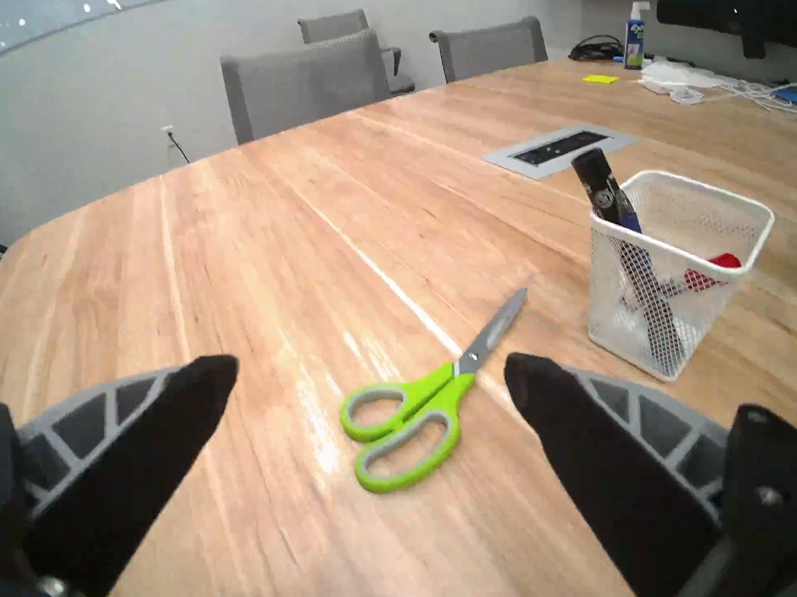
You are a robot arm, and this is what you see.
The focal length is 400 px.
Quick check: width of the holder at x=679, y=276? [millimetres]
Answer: The holder at x=679, y=276 is roughly 89 mm across.
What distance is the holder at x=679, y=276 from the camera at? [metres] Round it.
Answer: The camera sees the holder at x=679, y=276 at a depth of 0.20 m.
